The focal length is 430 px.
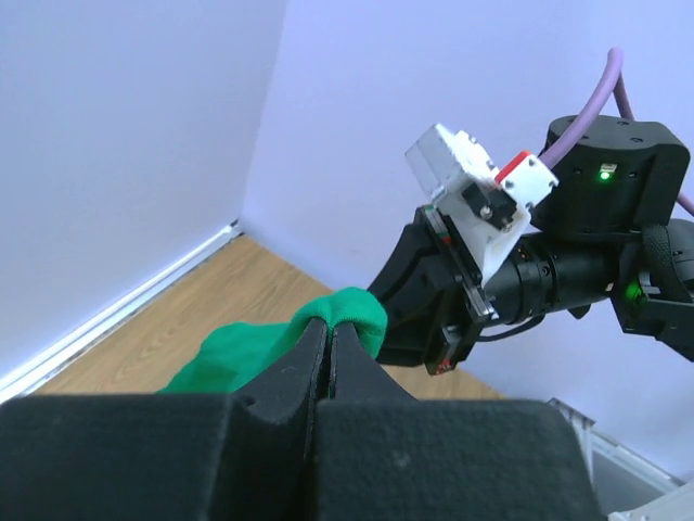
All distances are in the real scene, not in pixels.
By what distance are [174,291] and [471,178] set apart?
0.644m

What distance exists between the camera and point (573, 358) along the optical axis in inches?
30.53

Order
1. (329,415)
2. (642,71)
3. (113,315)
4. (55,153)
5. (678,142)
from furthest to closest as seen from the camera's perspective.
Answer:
(113,315) > (642,71) > (55,153) > (678,142) > (329,415)

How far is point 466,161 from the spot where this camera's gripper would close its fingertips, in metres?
0.108

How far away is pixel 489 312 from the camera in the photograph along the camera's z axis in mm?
236

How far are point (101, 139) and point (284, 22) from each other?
13.94 inches

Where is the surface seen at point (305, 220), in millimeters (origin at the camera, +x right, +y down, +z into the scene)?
(-90, -91, 852)

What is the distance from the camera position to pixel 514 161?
198 mm

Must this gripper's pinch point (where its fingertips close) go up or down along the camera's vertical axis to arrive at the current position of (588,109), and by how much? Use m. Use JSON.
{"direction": "up", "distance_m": 0.098}

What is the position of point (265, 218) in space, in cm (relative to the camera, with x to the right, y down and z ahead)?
(-17.9, -10.1, 89.4)

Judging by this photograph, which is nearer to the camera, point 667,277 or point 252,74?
point 667,277

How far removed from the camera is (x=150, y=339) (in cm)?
64.9

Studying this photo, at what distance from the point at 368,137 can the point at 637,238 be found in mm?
516

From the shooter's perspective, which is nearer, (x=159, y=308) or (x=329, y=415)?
(x=329, y=415)

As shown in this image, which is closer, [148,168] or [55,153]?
[55,153]

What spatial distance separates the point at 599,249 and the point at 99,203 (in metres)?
0.546

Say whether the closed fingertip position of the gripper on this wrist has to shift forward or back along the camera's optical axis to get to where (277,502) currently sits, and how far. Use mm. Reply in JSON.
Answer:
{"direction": "back", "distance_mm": 93}

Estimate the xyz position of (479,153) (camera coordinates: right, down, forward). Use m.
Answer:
(0.066, -0.057, 0.215)

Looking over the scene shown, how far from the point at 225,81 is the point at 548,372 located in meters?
0.764

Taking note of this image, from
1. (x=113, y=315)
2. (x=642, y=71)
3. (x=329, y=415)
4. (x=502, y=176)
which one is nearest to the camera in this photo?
(x=329, y=415)

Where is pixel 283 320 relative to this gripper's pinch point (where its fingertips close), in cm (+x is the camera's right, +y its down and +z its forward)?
(-11.5, 8.1, 61.8)

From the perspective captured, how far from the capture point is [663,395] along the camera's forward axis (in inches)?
29.32

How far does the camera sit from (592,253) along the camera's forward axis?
0.269 meters

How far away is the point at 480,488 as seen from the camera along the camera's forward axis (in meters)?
0.029

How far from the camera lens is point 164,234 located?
0.701 metres

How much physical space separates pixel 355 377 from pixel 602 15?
615mm

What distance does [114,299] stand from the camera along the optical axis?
2.197ft
